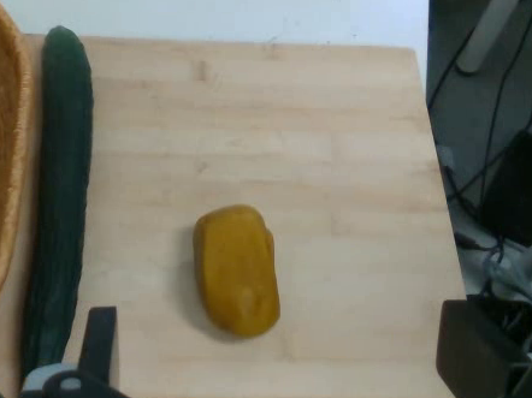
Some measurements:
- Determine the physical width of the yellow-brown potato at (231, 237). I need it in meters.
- Approximately 0.051 meters.
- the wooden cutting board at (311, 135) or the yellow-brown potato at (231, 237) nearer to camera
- The yellow-brown potato.
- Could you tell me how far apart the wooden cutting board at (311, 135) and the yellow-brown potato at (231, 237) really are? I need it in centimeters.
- Approximately 15.5 centimeters.
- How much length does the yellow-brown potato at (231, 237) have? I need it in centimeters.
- Approximately 8.9 centimeters.
